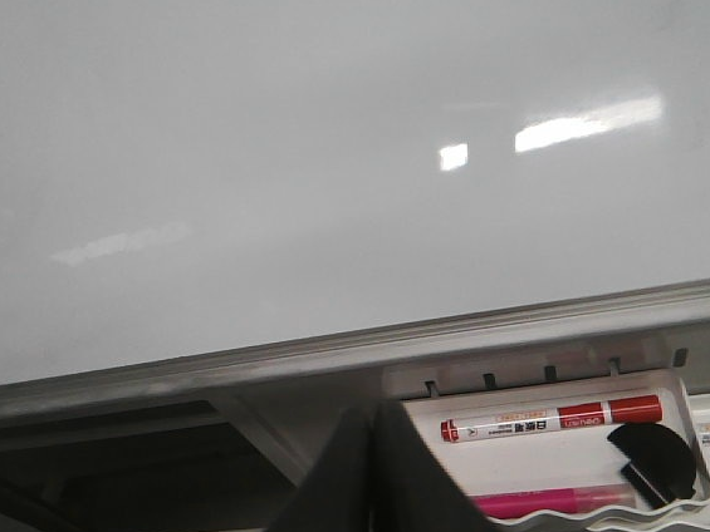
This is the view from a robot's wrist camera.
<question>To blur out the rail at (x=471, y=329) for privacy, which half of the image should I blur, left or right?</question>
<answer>Right.</answer>
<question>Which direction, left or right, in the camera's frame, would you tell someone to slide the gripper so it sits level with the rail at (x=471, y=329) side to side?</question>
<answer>Right.</answer>
